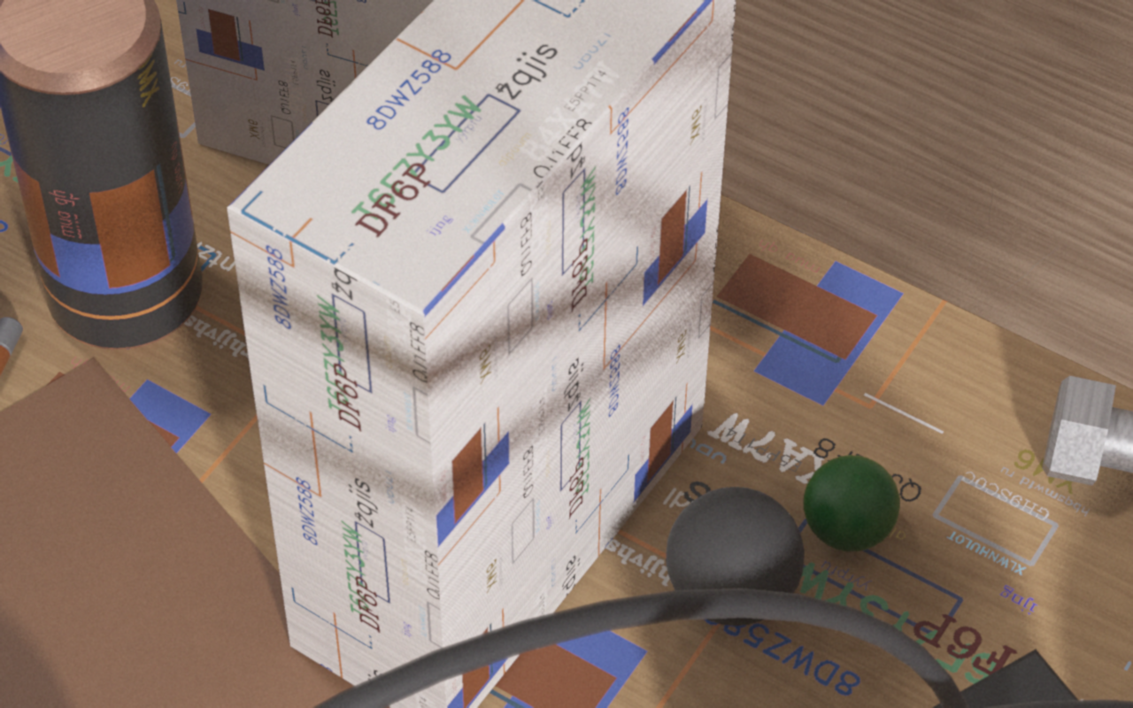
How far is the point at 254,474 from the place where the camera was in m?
0.876

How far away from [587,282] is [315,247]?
0.099 metres

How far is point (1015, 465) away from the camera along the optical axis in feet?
2.889

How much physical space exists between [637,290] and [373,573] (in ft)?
0.361

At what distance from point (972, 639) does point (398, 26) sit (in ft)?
0.879

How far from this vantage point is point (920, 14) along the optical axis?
2011mm

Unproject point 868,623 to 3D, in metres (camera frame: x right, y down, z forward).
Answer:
(0.064, 0.057, 0.570)

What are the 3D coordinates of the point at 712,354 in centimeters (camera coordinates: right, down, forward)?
(4.9, 0.0, 90.7)

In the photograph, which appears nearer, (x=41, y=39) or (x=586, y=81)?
(x=586, y=81)

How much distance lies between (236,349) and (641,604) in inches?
17.21

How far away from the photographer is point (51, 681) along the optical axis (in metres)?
0.829

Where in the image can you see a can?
(100,166)

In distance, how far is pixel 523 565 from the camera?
2.620ft

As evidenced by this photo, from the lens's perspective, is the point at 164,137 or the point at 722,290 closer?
the point at 164,137

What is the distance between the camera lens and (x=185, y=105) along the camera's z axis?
97.5 centimetres

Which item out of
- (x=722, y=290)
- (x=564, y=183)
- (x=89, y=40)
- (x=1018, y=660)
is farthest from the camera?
(x=722, y=290)

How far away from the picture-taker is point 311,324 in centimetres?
68.5

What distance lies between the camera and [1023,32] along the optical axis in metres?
2.001
